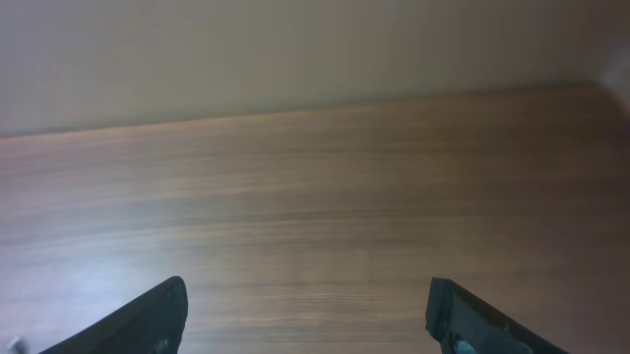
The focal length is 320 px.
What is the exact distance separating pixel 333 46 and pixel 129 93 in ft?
1.26

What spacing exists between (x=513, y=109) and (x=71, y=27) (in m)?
0.75

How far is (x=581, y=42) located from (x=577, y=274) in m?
0.39

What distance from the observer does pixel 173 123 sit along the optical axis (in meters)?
0.64

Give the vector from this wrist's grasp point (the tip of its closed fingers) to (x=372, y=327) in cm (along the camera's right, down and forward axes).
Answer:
(7.8, 16.0, 31.4)

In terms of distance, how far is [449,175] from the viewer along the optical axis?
52.0 cm

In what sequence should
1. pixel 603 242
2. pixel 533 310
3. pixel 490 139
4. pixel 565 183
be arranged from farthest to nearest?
pixel 490 139 → pixel 565 183 → pixel 603 242 → pixel 533 310

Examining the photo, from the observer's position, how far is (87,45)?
0.51m

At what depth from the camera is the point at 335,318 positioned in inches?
16.47

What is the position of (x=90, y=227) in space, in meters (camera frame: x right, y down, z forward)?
(-0.366, 0.085, 0.522)

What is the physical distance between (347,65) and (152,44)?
32.4 cm

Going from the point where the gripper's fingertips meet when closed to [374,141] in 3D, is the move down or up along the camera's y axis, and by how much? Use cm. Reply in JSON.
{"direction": "up", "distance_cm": 9.7}

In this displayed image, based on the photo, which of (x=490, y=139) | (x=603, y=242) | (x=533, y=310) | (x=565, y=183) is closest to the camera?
(x=533, y=310)

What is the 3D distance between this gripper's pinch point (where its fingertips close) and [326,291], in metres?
0.36

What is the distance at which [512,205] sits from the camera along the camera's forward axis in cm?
48.3

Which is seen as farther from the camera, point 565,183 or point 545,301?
point 565,183

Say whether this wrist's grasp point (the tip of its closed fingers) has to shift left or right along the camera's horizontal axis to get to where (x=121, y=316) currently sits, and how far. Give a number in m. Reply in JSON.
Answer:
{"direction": "left", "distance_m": 0.040}

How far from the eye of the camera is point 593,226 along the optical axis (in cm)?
45.5

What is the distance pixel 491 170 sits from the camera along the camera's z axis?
1.698 feet

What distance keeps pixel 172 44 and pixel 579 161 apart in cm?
68.5

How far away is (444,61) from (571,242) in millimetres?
343

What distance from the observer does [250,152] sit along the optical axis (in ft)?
1.90

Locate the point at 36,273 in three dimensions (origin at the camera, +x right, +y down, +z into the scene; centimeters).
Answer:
(-42.3, 15.0, 48.6)

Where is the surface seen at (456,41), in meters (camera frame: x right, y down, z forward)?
(0.241, -0.224, 0.527)

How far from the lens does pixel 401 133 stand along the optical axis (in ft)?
1.88

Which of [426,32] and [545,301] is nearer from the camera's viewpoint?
[545,301]

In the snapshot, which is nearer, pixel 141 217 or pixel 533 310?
pixel 533 310
